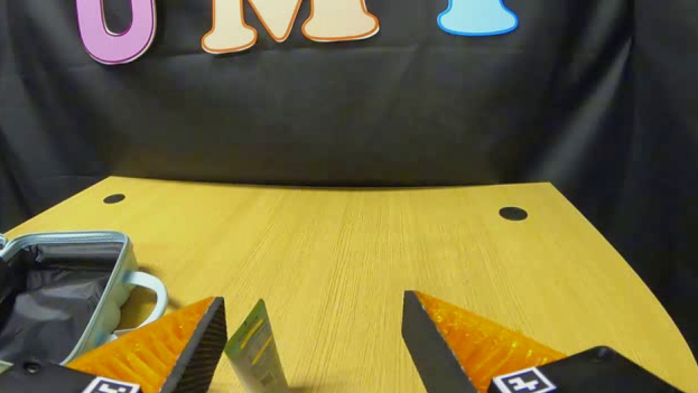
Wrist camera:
Operator: Estimate the distance from the camera to pixel (x=35, y=78). (in centimetres)
Robot: 66.8cm
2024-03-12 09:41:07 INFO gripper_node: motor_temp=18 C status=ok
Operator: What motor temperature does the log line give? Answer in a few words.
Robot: 18 C
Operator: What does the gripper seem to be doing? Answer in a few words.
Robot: picking up or placing a small item
Operator: What's the range from the camera to pixel (x=420, y=239)? (in centimetres)
Robot: 56.9cm
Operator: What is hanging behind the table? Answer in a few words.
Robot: a dark cloth with colourful letters
Operator: Which is farther away in this picture, the spot @ (x=259, y=370) or the wooden table @ (x=378, y=234)?
Robot: the wooden table
Operator: Check: pixel (x=604, y=123) nearer than 200cm to camera?
Robot: yes
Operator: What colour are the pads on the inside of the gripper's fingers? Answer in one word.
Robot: orange
